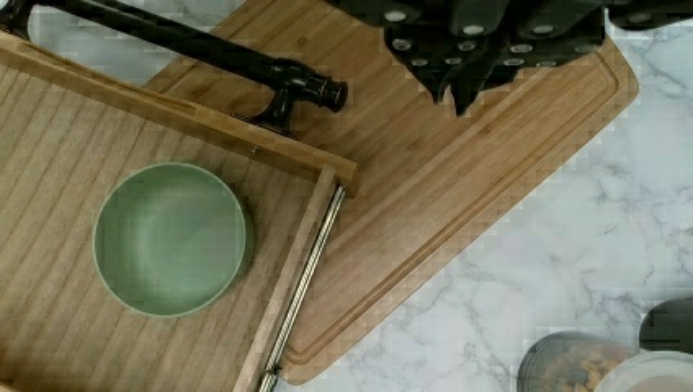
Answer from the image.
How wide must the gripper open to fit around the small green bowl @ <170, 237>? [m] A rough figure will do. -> Best guess: 0.12 m.
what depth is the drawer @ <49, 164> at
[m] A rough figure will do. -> Estimated at 0.44 m.
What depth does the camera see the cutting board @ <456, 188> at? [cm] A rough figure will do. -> The camera is 44 cm from the cutting board @ <456, 188>.
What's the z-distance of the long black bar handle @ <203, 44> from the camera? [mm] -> 382 mm.
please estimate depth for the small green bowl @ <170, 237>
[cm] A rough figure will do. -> Roughly 43 cm.
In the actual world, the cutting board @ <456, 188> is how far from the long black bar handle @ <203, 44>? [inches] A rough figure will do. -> It comes to 9 in.
